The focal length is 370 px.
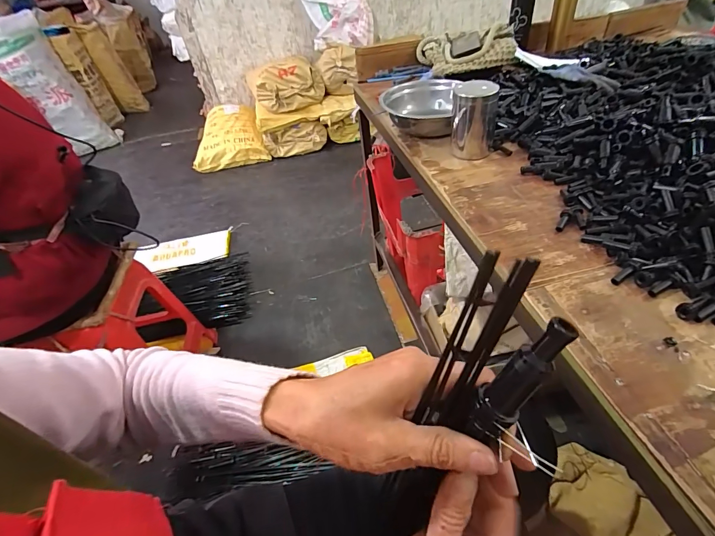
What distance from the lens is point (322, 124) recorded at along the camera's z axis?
2187 millimetres

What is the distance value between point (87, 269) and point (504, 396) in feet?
2.890

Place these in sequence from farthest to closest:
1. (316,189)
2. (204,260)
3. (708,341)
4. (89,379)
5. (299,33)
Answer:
1. (299,33)
2. (316,189)
3. (204,260)
4. (708,341)
5. (89,379)

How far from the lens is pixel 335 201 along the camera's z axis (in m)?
1.895

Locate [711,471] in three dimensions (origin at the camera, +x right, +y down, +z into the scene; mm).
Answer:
(279, 160, 279)

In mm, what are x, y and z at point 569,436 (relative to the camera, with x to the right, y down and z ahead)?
(569, 449, 967)

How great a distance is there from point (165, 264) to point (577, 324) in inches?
64.51

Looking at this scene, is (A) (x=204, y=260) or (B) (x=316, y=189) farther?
(B) (x=316, y=189)

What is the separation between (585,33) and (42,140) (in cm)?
142.5

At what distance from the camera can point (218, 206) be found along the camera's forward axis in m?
1.992

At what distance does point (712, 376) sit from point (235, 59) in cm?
264.8

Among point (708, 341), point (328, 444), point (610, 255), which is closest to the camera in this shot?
point (328, 444)

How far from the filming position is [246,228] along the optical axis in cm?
182.6

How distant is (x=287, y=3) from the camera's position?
224.9 centimetres

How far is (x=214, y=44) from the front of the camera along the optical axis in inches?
88.82

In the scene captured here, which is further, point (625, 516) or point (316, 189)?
point (316, 189)

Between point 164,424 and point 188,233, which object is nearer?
point 164,424

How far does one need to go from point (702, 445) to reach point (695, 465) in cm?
2.1

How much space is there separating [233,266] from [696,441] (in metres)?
1.497

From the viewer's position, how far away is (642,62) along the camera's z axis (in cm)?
77.5

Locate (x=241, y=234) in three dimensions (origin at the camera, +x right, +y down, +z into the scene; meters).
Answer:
(-0.560, -0.164, 1.808)

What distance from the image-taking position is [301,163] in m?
2.194

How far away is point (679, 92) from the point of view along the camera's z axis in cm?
58.4
